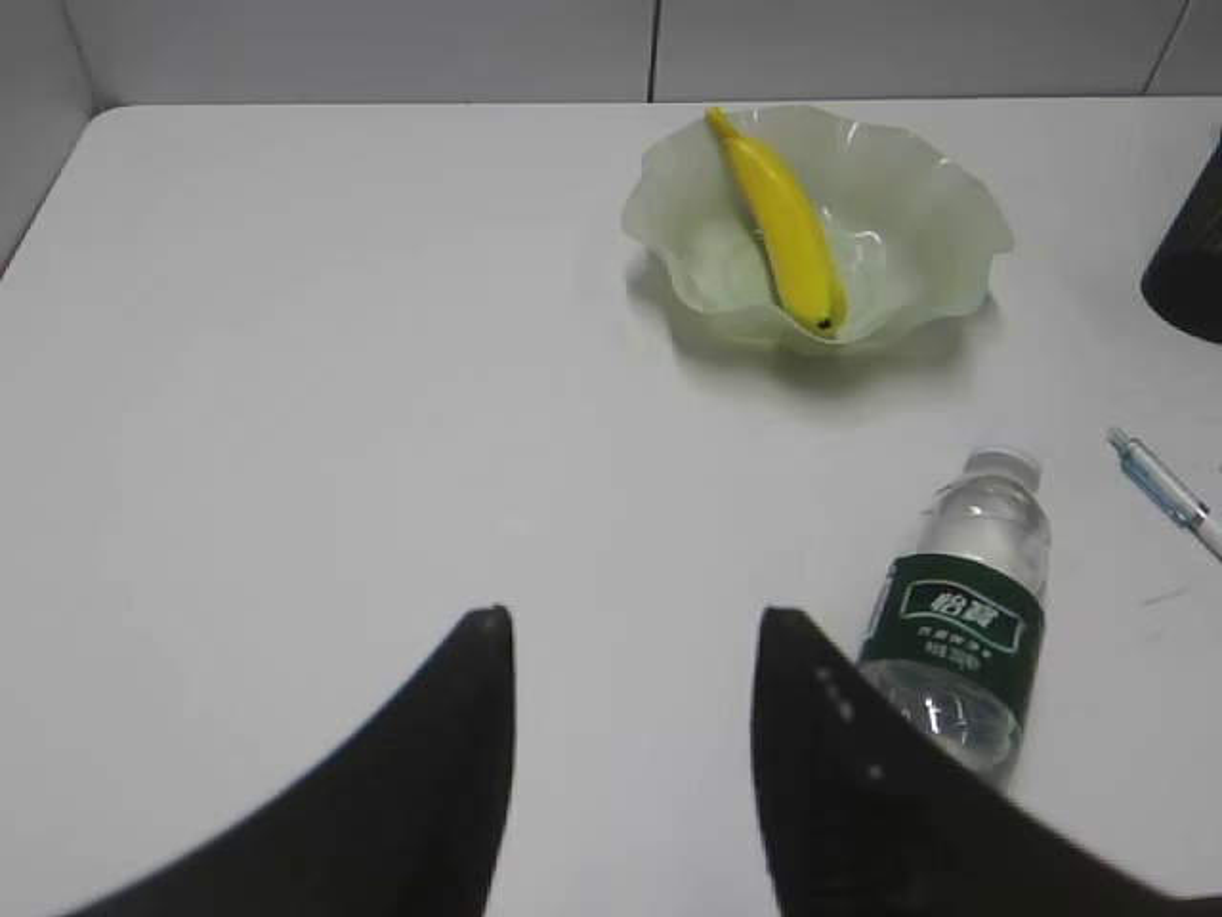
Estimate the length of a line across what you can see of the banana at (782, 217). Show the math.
True span: about 3.1 cm
Edge pixels: (758, 227), (810, 206)
Apparent span = sqrt((810 - 758)^2 + (227 - 206)^2) = 56 px
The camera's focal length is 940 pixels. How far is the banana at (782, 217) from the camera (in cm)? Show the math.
Distance from the camera = focal length * true span / apparent span = 940 * 3.1 / 56 = 52.0 cm
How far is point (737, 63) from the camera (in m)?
0.688
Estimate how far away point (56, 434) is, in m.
0.454
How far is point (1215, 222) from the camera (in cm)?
51.3
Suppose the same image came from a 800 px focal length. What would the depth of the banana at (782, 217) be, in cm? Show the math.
Distance from the camera = focal length * true span / apparent span = 800 * 3.1 / 56 = 44.3 cm
